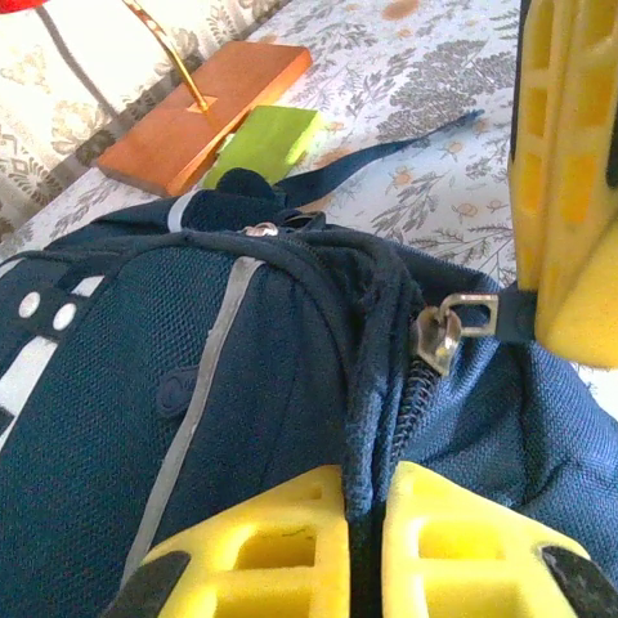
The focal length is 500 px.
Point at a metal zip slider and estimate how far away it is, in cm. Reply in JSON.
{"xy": [438, 331], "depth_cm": 10.0}
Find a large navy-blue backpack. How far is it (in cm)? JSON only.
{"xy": [126, 348], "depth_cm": 15.6}
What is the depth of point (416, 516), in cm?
7.1
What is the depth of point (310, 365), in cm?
12.0
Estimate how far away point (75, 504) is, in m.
0.139
